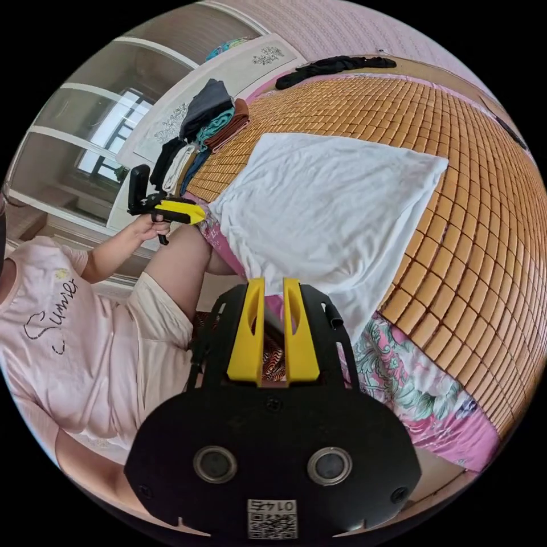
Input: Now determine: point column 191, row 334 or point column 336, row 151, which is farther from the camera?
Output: Point column 191, row 334.
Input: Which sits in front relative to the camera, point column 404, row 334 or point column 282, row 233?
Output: Point column 404, row 334.
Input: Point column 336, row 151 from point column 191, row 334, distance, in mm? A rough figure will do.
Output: 533 mm.
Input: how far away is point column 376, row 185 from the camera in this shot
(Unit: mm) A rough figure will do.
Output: 167 mm.
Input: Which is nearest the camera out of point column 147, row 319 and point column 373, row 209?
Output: Point column 373, row 209.
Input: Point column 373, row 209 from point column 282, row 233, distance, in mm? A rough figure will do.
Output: 135 mm.
